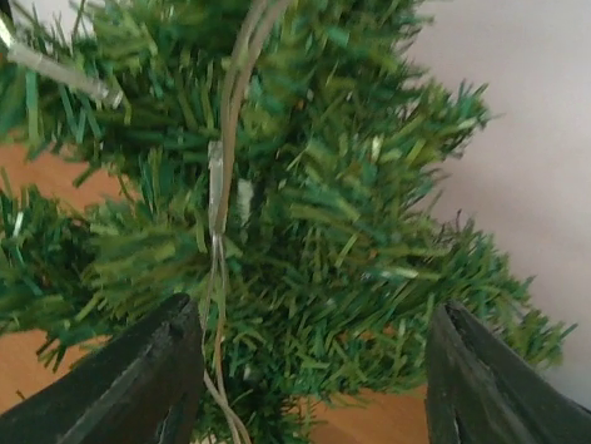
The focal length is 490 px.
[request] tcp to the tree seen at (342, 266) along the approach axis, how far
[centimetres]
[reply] Along the gripper's pointing direction, the tree seen at (342, 266) lies ahead of the fingertips by 4 cm.
